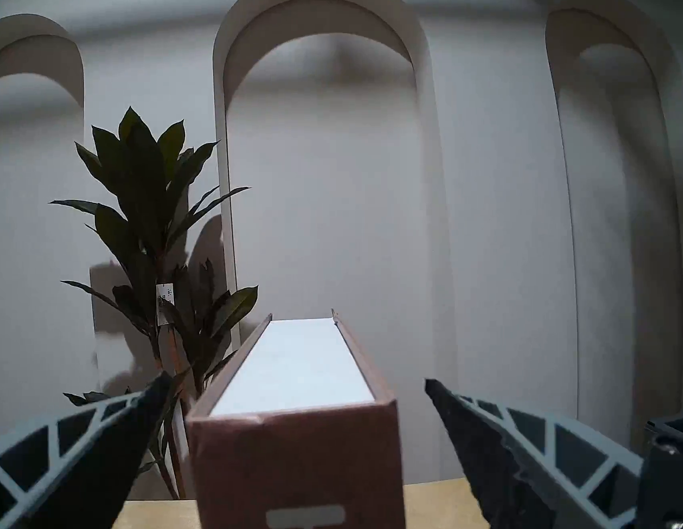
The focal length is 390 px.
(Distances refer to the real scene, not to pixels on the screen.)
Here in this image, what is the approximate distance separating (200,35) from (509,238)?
1344 millimetres

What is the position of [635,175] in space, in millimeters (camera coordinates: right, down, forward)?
(1368, -420, 1714)

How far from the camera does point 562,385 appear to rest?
1.444 m

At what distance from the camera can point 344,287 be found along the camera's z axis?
1.558m

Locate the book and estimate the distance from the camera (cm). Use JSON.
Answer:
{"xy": [303, 527], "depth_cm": 6.7}

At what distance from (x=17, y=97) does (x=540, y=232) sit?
7.256ft

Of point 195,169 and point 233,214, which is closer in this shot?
point 195,169

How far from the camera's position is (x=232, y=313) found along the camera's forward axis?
1252 millimetres

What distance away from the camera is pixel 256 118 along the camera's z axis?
5.061ft

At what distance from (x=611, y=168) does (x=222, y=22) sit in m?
1.744

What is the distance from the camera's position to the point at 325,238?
1556 millimetres

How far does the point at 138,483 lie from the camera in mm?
1259

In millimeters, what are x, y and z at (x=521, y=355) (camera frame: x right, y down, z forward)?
(673, 330, 1430)

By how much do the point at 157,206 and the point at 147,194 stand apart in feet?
0.172

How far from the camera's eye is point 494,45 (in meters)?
1.454

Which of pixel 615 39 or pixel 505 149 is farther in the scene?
pixel 615 39

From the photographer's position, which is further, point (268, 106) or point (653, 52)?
point (653, 52)

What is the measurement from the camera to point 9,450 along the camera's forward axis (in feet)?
0.206
